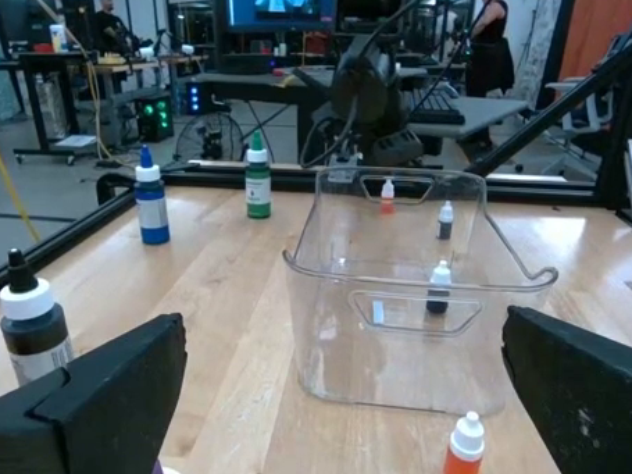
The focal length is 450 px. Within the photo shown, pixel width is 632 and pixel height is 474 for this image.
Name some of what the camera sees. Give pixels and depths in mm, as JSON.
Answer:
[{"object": "container", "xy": [409, 293], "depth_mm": 251}]

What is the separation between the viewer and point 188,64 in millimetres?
4483

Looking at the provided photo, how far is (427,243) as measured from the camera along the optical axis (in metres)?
0.480

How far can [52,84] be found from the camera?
12.242 feet

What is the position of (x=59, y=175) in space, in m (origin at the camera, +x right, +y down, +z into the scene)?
(-2.014, -0.478, 3.431)

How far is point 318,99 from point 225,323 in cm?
77.0

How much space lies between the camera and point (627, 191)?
2.173ft

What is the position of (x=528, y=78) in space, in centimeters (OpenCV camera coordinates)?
(202.7, -151.5, 436.7)

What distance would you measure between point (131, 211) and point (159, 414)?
0.599m

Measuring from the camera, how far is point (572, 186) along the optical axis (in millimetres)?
715

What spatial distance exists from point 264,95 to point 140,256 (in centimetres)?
72.3

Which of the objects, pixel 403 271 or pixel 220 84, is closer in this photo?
pixel 403 271

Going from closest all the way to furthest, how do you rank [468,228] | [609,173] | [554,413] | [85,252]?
[554,413] < [468,228] < [85,252] < [609,173]

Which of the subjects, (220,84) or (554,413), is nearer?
(554,413)

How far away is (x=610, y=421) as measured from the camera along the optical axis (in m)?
0.075

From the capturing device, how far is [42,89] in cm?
372.9

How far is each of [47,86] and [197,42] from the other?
1379 millimetres

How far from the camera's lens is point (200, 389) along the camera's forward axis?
0.317 meters
